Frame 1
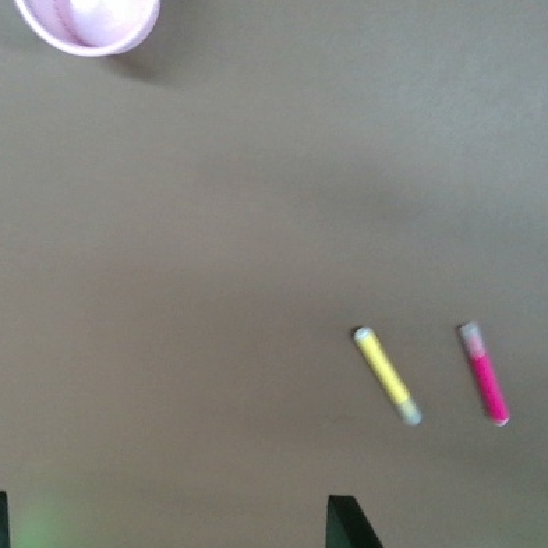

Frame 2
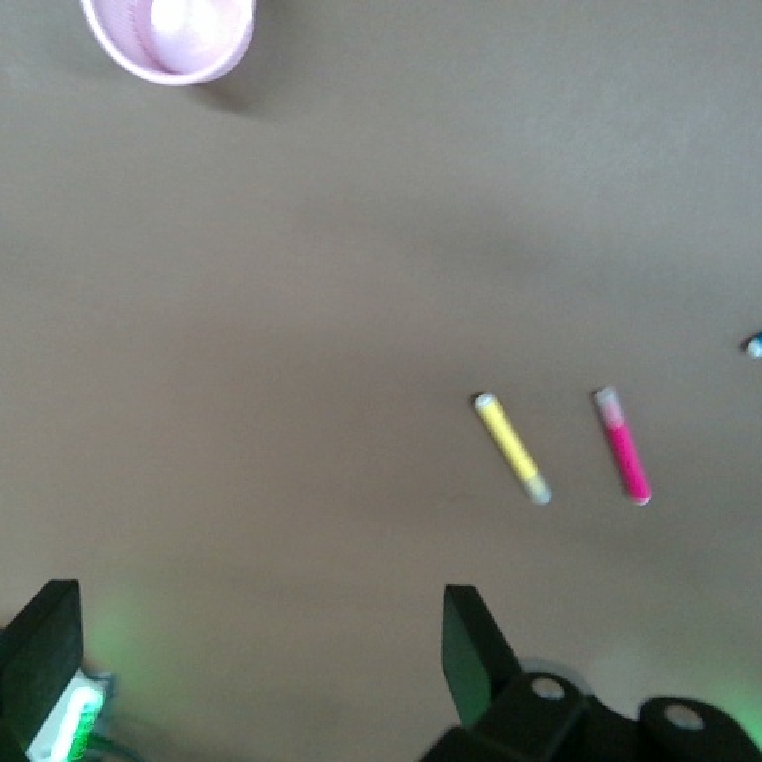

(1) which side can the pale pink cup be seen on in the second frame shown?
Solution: left
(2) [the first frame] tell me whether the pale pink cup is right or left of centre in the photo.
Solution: left
